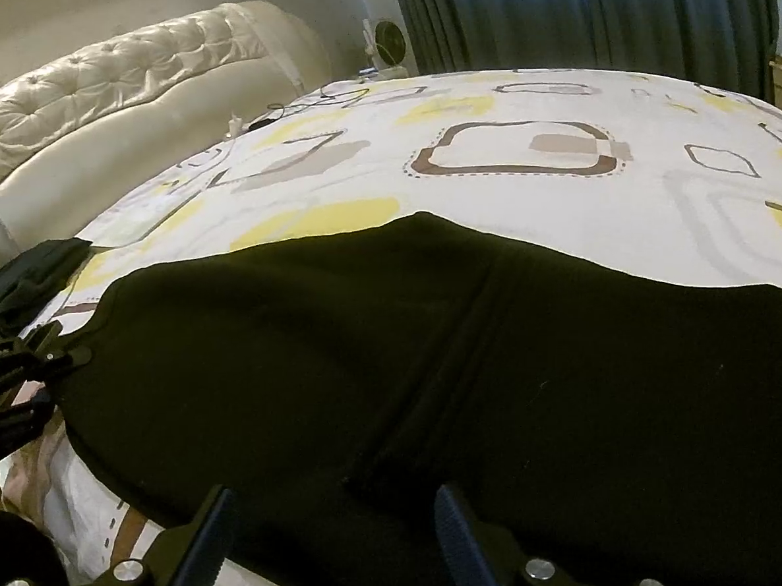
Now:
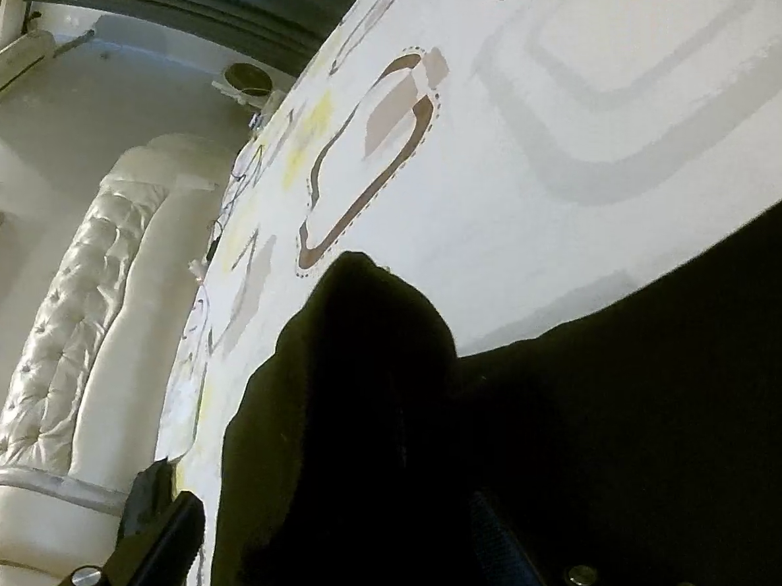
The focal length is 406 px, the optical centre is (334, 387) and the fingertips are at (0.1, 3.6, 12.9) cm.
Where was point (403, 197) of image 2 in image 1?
[568, 191]
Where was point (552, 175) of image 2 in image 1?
[711, 257]
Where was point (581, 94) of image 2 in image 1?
[735, 236]
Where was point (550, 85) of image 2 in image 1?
[720, 223]
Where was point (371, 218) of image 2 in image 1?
[524, 183]
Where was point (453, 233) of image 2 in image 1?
[617, 228]
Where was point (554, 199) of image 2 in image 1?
[710, 266]
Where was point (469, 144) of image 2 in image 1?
[644, 200]
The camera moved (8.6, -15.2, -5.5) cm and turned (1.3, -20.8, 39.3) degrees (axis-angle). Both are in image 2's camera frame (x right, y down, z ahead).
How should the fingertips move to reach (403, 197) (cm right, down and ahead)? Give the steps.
In image 1: (568, 191)
Lens distortion: too large to triangulate
Depth by eye ≈ 27.8 cm
Right of the camera ≈ 5.2 cm
Down from the camera ≈ -14.2 cm
Offset = (right, down, depth) − fingertips = (5.2, -14.2, 27.8) − (0.1, 3.6, 12.9) = (5.1, -17.8, 14.9) cm
Between the fingers? no
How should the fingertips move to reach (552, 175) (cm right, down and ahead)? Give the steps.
In image 1: (711, 257)
Lens distortion: too large to triangulate
Depth by eye ≈ 15.4 cm
Right of the camera ≈ 10.4 cm
Down from the camera ≈ -10.1 cm
Offset = (right, down, depth) − fingertips = (10.4, -10.1, 15.4) − (0.1, 3.6, 12.9) = (10.3, -13.7, 2.5) cm
Between the fingers? no
